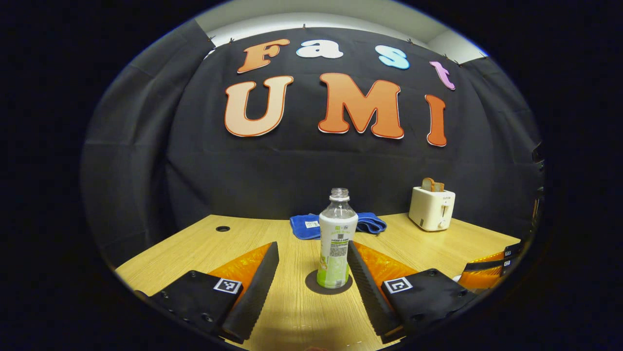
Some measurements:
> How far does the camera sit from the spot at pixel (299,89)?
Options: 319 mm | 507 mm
507 mm
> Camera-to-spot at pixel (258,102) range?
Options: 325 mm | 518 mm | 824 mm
518 mm
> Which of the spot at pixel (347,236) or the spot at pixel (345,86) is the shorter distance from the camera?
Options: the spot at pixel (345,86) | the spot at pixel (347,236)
the spot at pixel (347,236)
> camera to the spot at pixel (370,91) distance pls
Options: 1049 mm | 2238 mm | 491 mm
491 mm
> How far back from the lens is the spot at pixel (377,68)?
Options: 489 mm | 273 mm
489 mm
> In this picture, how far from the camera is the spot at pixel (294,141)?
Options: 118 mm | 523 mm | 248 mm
523 mm
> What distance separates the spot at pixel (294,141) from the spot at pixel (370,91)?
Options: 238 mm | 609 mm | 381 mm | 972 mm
381 mm
